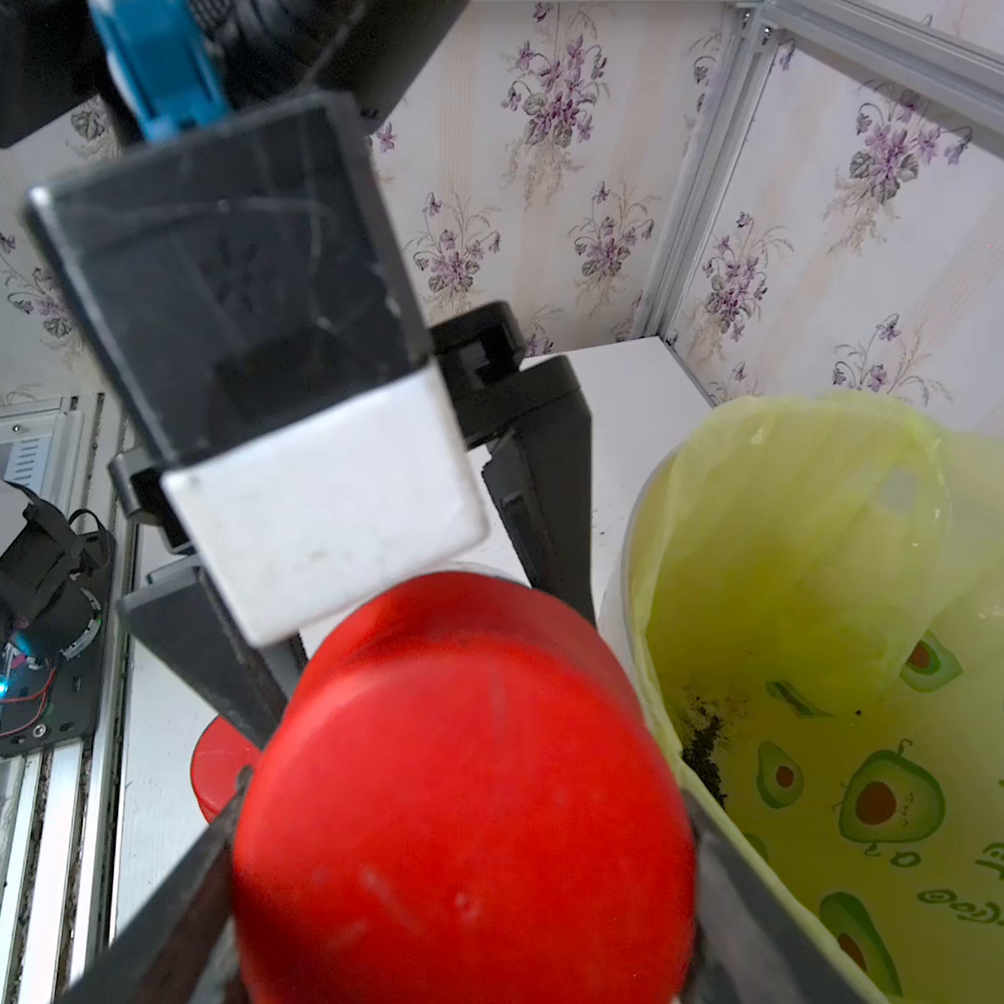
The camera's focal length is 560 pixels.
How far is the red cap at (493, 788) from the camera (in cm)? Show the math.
Real size ~ 5.7 cm
Edge pixels: (249, 788), (677, 788)
Size in pixels = 677 - 249 = 428 px
Distance from the camera = focal length * real size / size in pixels = 560 * 5.7 / 428 = 7.5 cm
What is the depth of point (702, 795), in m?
0.145
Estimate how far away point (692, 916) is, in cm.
7.7
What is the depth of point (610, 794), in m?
0.073
